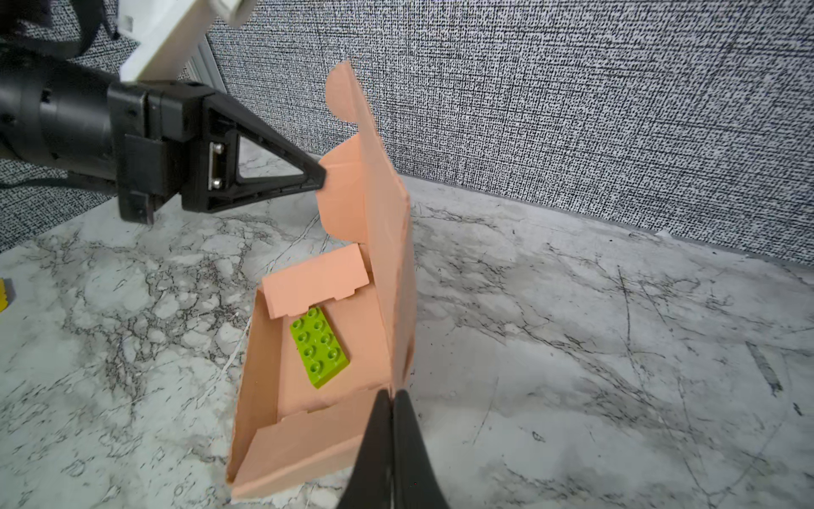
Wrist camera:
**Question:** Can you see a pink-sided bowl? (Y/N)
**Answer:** N.

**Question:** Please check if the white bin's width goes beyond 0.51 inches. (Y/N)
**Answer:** This image doesn't seem to have a white bin in it.

